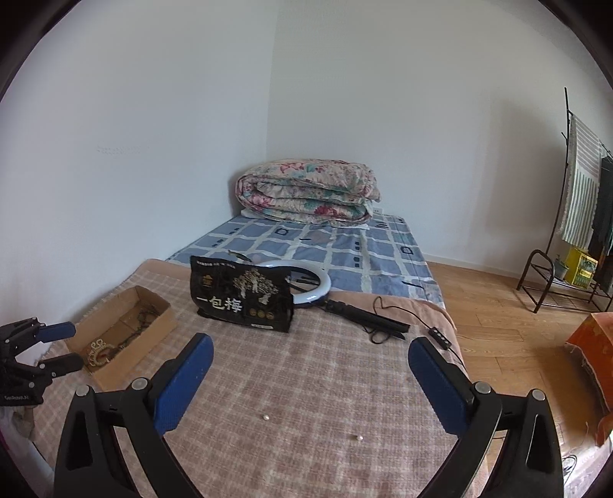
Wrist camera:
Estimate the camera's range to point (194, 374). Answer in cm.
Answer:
About 8.3 cm from the camera.
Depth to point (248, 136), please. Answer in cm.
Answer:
Maybe 124.3 cm.
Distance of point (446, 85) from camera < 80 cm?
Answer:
no
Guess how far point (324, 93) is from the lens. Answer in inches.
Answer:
It's about 49.8 in away.
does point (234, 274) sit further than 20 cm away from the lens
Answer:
yes
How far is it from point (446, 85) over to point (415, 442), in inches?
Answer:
Somewhere around 73.4 in.
